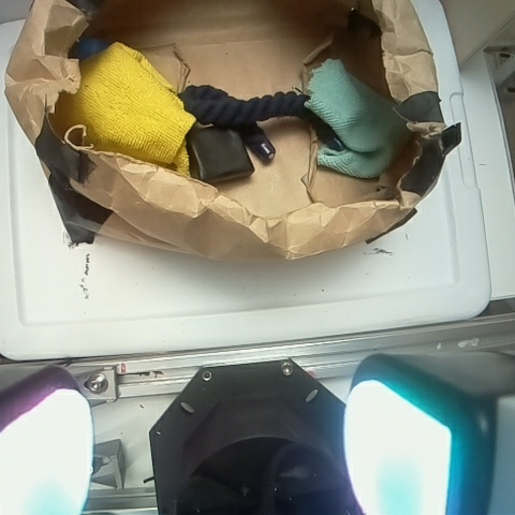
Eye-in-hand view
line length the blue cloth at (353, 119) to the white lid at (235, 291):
0.16 m
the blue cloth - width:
0.08 m
